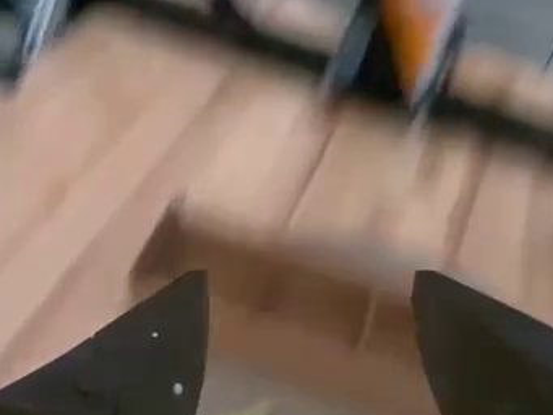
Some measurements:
depth check: the spot at <62, 188> vs the spot at <437, 89>, which is farther
The spot at <437, 89>.
How far away from the viewer does the spot at <140, 412> sit? Round it. Spell it out.
Six centimetres.
Where along the depth axis is the spot at <500, 208>, counting from the camera? Round it. Spell it out.
Fifty-two centimetres.
Kindly provide the distance between the spot at <140, 412> and the spot at <62, 188>. Round it. Spell it out.
Forty-three centimetres.
